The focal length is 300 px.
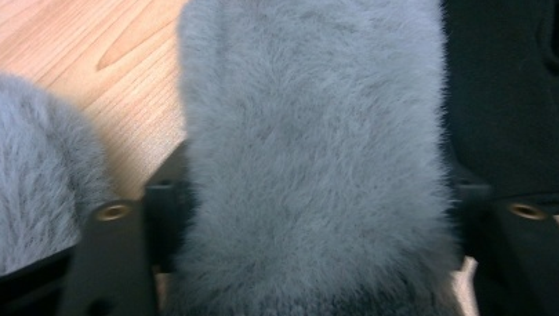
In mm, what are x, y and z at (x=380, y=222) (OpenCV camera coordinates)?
(25, 16, 74)

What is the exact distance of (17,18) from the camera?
5.08 inches

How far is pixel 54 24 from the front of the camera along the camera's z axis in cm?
12.8

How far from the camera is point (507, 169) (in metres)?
0.095

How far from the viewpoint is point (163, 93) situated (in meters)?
0.118

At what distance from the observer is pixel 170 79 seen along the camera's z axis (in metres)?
0.120

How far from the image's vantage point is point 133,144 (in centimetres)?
11.2

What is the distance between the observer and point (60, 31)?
12.7 cm

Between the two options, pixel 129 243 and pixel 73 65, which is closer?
pixel 129 243

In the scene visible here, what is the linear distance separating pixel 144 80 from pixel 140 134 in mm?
23

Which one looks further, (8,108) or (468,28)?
(468,28)

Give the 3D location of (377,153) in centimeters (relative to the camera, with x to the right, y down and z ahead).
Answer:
(2.6, -0.1, 7.9)

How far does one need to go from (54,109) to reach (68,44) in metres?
0.056

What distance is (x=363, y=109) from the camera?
0.269 ft

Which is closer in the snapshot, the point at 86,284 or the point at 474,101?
the point at 86,284

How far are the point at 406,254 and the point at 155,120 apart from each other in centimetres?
9.7

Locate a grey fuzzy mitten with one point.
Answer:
(314, 152)
